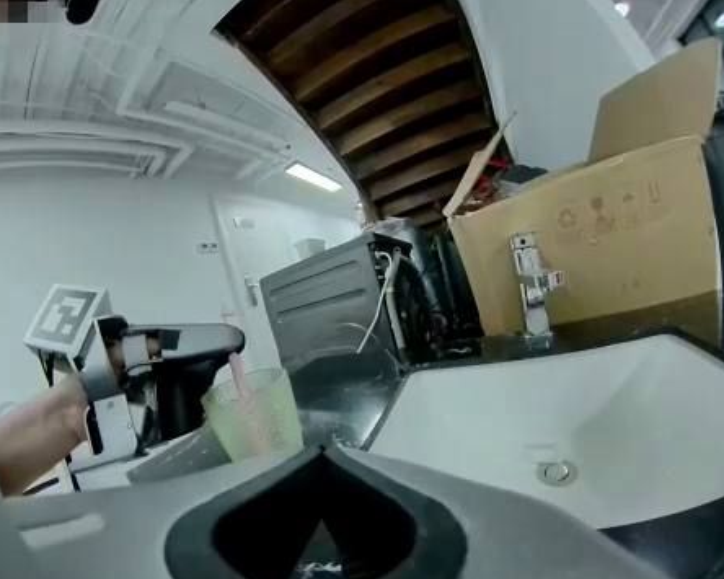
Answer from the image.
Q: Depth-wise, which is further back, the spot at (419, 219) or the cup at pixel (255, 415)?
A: the spot at (419, 219)
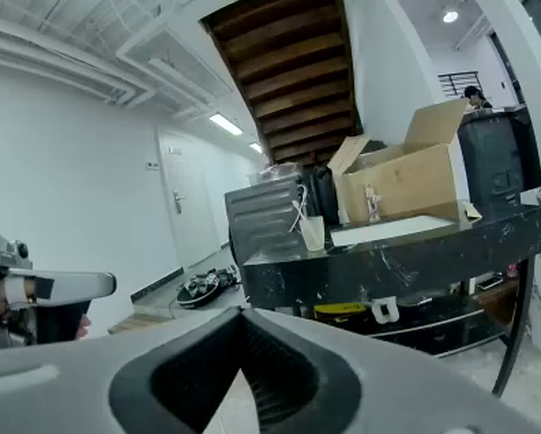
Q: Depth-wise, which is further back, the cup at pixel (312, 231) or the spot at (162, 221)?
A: the spot at (162, 221)
